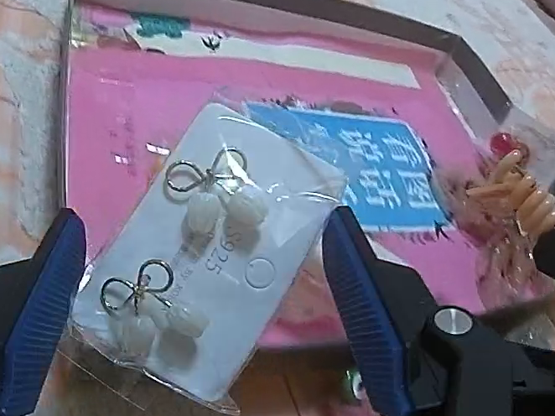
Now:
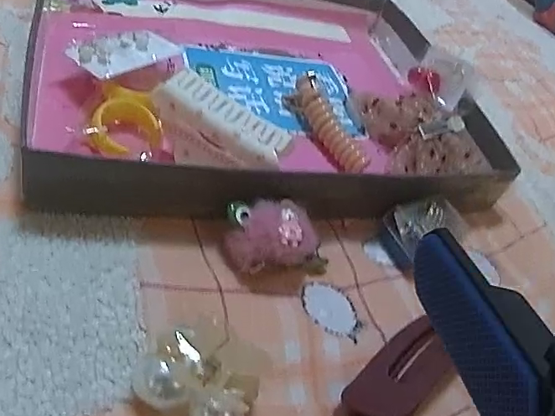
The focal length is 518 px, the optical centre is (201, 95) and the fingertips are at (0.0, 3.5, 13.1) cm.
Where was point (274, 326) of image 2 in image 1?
out of view
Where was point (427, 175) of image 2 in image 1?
[531, 288]
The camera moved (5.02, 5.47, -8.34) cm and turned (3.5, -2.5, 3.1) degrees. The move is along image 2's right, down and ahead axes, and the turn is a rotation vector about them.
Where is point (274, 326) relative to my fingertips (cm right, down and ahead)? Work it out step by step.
In image 1: out of view, so can't triangulate
Depth ≈ 20.7 cm
Right of the camera ≈ 3.2 cm
Down from the camera ≈ 10.0 cm
Offset = (right, down, depth) − fingertips = (3.2, 10.0, 20.7) − (0.0, 3.5, 13.1) = (3.2, 6.5, 7.6) cm
Between the fingers? no
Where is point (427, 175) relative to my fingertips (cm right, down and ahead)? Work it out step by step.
In image 1: (531, 288)
Lens distortion: too large to triangulate
Depth ≈ 26.2 cm
Right of the camera ≈ 12.4 cm
Down from the camera ≈ 4.4 cm
Offset = (right, down, depth) − fingertips = (12.4, 4.4, 26.2) − (0.0, 3.5, 13.1) = (12.4, 0.9, 13.1) cm
Between the fingers? no
